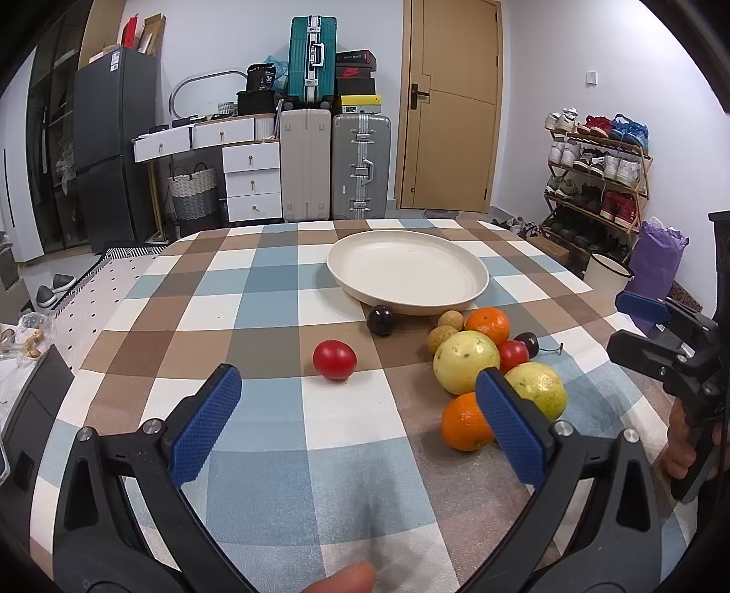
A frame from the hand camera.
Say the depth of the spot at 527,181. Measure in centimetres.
approx. 215.0 cm
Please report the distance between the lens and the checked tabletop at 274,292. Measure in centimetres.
approx. 36.4 cm
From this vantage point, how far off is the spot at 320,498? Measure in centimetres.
approx. 14.8 cm
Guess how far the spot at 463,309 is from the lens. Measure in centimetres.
approx. 32.8 cm
